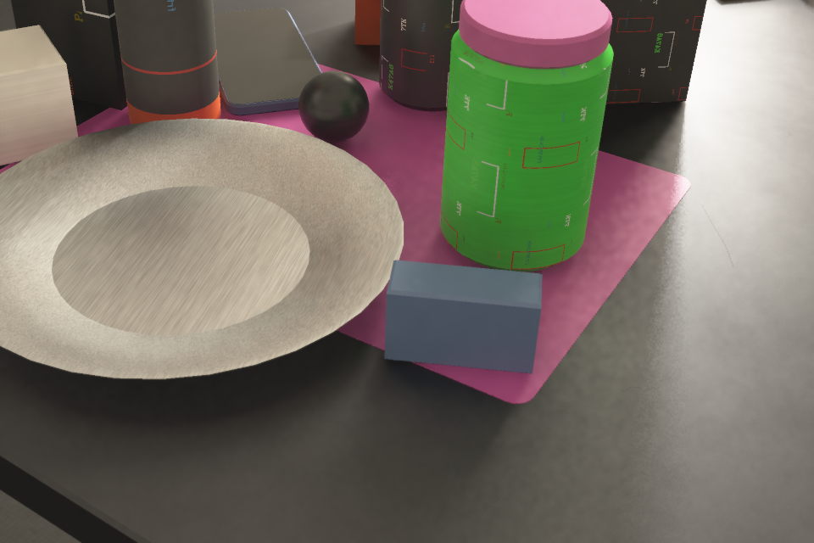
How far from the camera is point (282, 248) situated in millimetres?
580

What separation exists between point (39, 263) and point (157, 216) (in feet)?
0.229

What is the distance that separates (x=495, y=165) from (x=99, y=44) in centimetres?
28.5

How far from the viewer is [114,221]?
0.594m

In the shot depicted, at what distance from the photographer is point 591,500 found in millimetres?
453

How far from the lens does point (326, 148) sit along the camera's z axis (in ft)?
2.078

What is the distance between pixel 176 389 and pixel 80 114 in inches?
10.60

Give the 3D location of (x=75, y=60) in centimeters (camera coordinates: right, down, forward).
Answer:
(-20.8, -13.2, 69.2)

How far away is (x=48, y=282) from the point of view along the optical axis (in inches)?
21.61

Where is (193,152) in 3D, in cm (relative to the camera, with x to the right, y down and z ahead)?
(-12.3, -6.9, 63.9)

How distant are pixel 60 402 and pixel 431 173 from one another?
0.859 ft

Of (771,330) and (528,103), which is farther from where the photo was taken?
(771,330)

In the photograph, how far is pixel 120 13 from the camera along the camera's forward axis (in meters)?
0.639

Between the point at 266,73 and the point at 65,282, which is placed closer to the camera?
the point at 65,282

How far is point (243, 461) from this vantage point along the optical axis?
0.464 metres

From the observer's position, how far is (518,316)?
493 mm

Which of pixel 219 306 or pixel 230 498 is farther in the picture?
pixel 219 306

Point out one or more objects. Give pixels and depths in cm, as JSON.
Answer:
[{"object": "plate", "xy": [187, 247], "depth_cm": 57.8}, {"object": "ball", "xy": [333, 106], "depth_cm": 64.9}]
